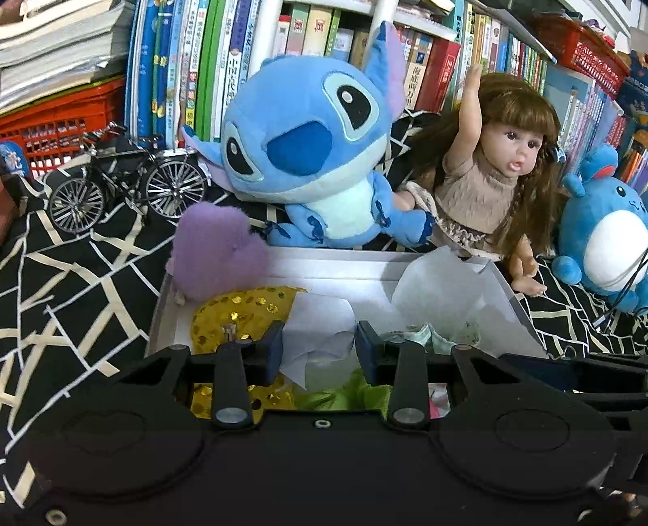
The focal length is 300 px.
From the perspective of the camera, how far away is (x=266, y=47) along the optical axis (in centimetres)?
23.4

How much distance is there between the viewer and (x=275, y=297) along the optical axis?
0.185m

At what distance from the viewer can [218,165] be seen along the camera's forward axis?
27.3cm

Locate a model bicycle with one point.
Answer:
(126,178)

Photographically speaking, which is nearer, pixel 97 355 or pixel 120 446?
pixel 120 446

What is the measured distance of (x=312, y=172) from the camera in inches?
8.41

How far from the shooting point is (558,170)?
0.869 feet

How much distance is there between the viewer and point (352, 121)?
0.659ft

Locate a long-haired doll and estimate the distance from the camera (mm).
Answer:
[498,174], 271 mm

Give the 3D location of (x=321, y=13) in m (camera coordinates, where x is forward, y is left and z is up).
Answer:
(0.242, 0.000, 0.255)

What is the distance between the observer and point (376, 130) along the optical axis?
21.7 cm

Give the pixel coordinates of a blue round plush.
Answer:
[604,231]

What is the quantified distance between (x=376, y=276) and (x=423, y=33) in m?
0.286

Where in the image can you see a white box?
(336,265)

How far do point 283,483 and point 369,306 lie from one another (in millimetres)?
205

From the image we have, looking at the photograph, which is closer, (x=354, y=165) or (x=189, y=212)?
(x=189, y=212)

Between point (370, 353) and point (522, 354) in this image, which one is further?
point (522, 354)

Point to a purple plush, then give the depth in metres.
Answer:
[217,251], 0.193 metres

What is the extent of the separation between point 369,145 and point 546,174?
21.9 centimetres

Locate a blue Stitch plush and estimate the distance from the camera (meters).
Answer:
(312,154), 0.204 meters

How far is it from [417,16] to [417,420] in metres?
0.363

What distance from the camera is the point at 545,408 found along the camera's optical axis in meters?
0.050

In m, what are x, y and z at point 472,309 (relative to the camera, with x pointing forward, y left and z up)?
(0.207, -0.113, -0.041)
